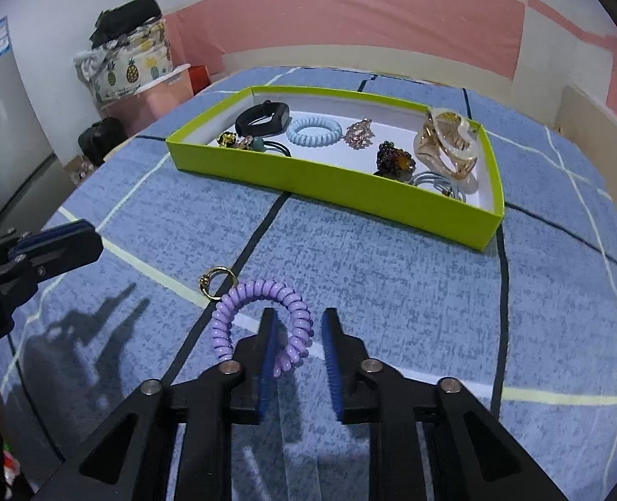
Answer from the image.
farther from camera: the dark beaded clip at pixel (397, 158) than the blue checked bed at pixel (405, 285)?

yes

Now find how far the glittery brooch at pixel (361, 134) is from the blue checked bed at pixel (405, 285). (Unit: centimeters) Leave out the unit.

15.4

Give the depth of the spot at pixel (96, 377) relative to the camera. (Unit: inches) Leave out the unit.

4.1

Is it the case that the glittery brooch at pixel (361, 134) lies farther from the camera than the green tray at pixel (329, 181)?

yes

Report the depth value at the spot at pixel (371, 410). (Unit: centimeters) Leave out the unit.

6.4

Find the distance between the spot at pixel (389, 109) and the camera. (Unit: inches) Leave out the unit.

9.4

